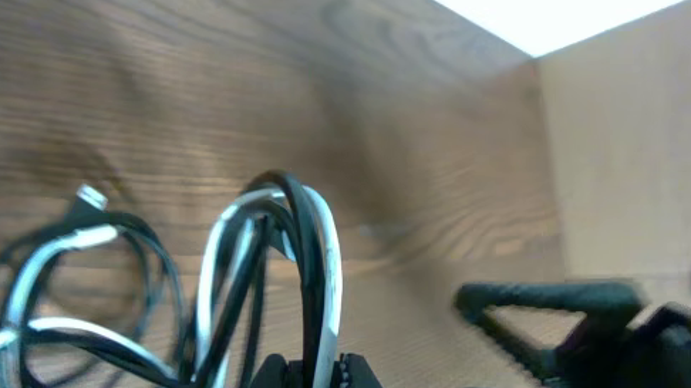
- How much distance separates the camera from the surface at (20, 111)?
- Close to 257 millimeters.
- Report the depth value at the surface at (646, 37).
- It's roughly 771 millimeters from the lens.
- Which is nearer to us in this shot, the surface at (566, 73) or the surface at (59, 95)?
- The surface at (59, 95) is nearer the lens.
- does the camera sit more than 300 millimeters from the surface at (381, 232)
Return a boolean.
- true
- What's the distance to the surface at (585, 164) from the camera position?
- It's roughly 825 millimeters from the lens.
